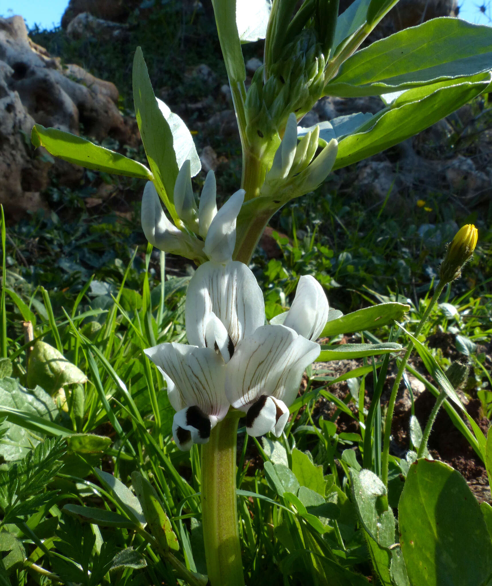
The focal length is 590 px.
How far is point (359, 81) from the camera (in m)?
0.171
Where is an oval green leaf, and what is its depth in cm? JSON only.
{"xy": [406, 120], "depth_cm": 15.5}
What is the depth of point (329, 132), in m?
0.188
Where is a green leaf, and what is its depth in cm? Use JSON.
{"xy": [154, 133], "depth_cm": 15.4}
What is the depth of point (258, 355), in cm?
14.5
